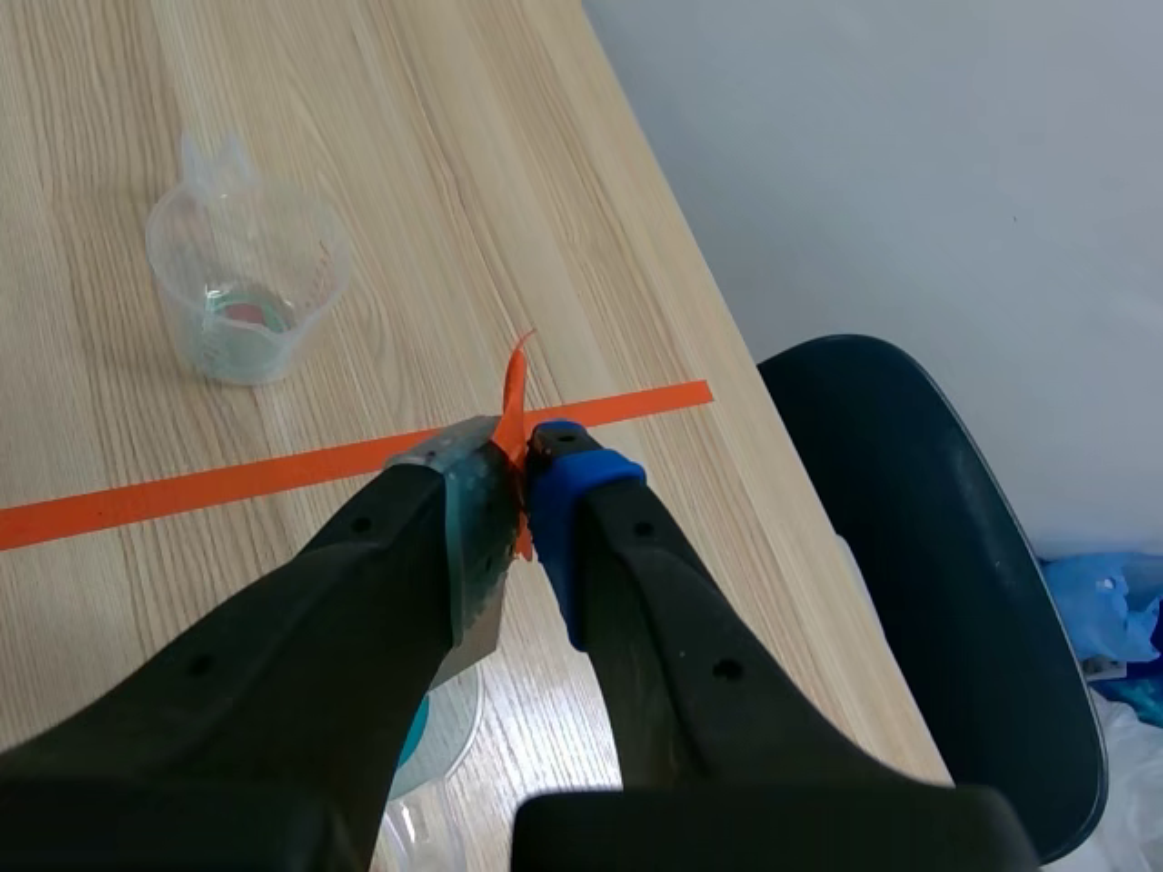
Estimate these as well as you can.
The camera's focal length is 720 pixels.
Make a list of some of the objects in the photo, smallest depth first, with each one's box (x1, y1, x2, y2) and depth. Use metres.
- clear plastic cup: [382, 665, 483, 872], 0.319 m
- clear plastic cup: [145, 134, 351, 385], 0.437 m
- blue plastic bag: [1043, 552, 1159, 663], 1.537 m

